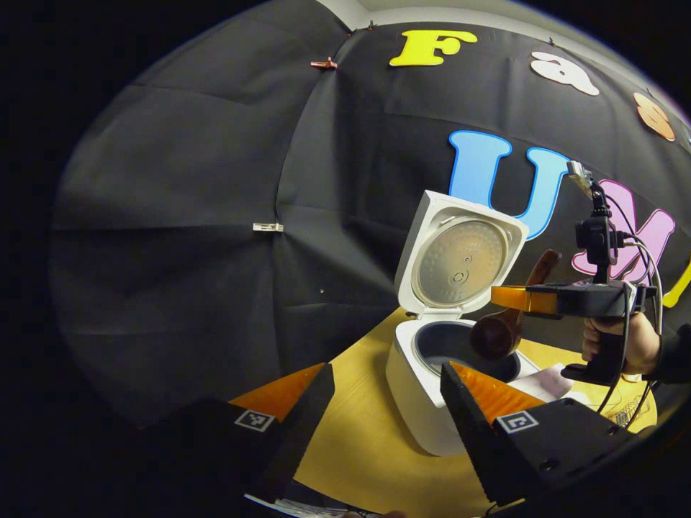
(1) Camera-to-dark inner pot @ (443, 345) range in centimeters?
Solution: 40.4
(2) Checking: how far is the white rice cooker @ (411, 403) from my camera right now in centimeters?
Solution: 26.6
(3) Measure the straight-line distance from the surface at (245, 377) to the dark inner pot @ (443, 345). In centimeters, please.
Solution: 66.5
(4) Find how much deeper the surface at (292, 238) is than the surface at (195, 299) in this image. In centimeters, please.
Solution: 20.6
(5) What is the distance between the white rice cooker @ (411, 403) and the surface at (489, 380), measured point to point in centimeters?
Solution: 23.7
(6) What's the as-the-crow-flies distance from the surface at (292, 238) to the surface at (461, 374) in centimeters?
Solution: 68.4
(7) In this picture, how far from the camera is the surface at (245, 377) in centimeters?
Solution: 65.5
